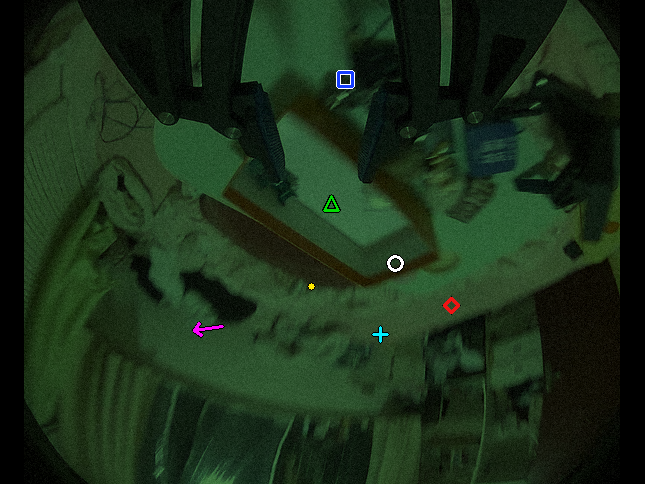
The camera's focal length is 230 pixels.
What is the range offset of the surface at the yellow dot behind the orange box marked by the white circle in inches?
approximately 13 in
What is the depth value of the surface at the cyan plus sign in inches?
approximately 51 in
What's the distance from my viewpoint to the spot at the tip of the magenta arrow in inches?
approximately 41 in
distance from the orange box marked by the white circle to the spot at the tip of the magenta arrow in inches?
approximately 48 in
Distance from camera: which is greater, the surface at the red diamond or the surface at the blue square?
the surface at the red diamond
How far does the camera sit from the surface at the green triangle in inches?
approximately 12 in
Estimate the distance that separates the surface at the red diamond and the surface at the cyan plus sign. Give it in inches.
approximately 23 in
